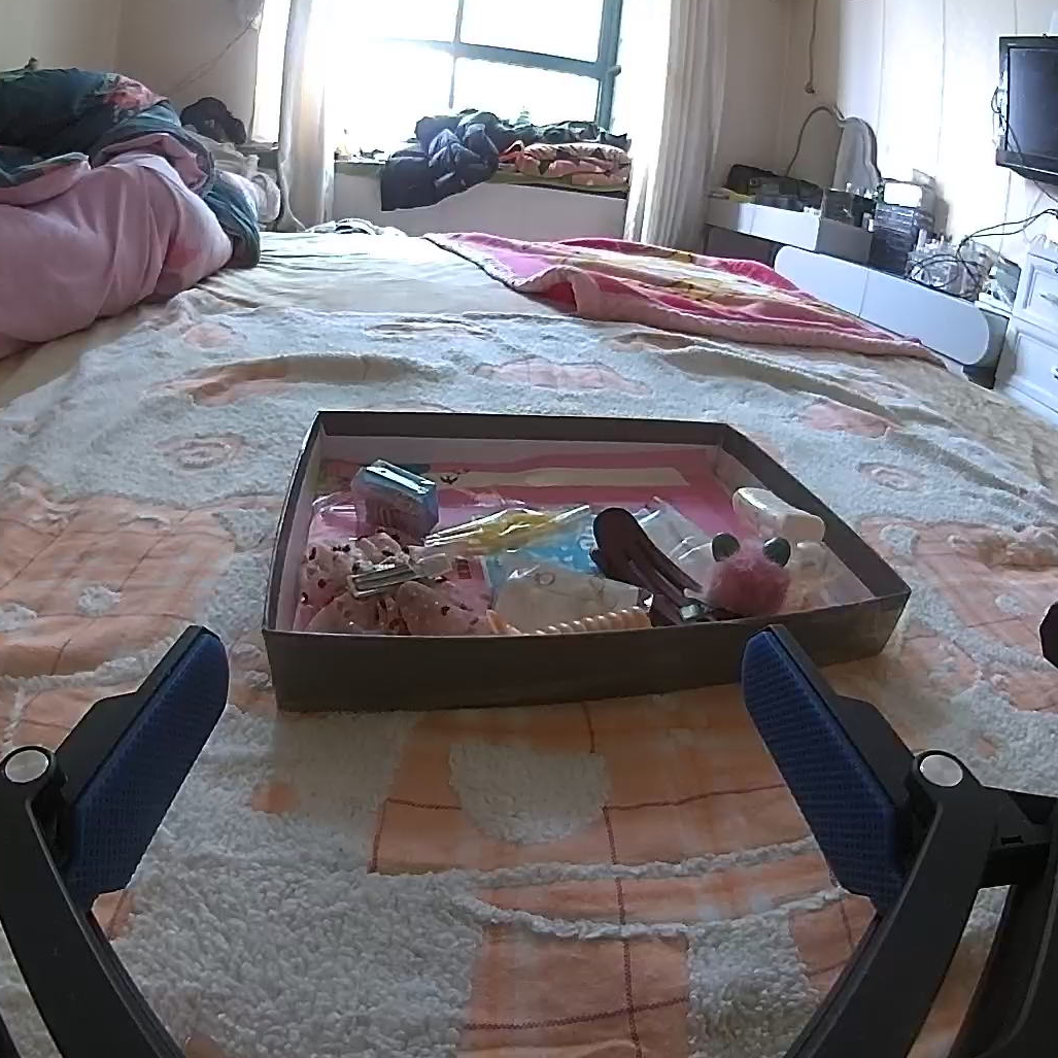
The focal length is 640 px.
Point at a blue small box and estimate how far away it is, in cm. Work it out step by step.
Location: (393, 496)
Edges: (351, 489), (438, 514)
Apparent size = √((438 − 351)² + (514 − 489)²) = 91 px
Actual size ≈ 5.2 cm
Distance = focal length × actual size / apparent size = 640 × 5.2 / 91 = 36.6 cm
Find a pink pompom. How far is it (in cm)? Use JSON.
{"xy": [747, 584], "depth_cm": 25.5}
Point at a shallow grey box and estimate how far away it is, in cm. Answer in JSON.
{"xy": [566, 677], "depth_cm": 23.6}
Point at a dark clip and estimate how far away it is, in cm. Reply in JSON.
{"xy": [638, 548], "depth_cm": 31.7}
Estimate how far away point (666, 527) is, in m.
0.34
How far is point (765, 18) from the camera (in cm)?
245.6
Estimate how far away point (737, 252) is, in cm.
272.5
